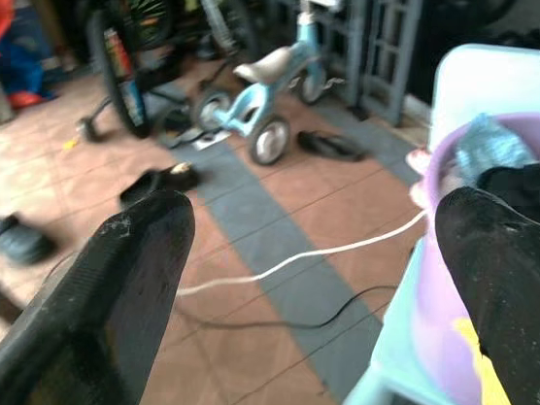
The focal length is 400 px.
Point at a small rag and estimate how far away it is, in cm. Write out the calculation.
Pixel: (489, 146)
Edges: (456, 159), (516, 134)
Size in the image = √((516 − 456)² + (159 − 134)²) = 65 px
Actual size ≈ 7.6 cm
Depth = focal length × actual size / size in the image = 400 × 7.6 / 65 = 46.8 cm
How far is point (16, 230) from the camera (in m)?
1.195
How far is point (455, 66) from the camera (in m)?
0.531
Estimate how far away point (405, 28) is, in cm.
114.7
